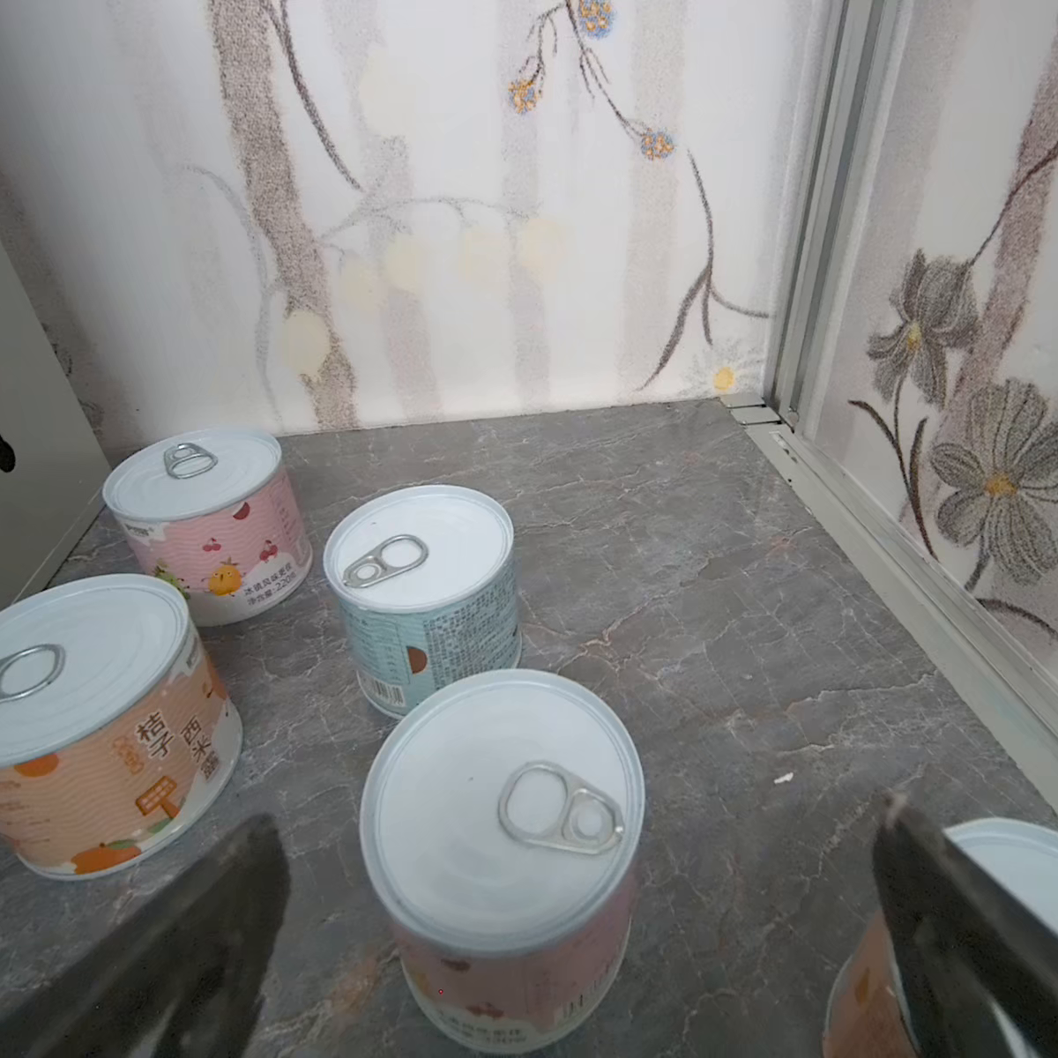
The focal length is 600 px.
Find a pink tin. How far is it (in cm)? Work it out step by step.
Position in the image: (502, 852)
Edges: (359, 842), (636, 876)
Size in the image = √((636 - 359)² + (876 - 842)²) = 279 px
True size ≈ 7.0 cm
Distance from the camera = focal length · true size / size in the image = 600 · 7.0 / 279 = 15.1 cm
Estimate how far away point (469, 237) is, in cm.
44.4
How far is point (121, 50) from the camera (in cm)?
35.7
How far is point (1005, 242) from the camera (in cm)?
32.5
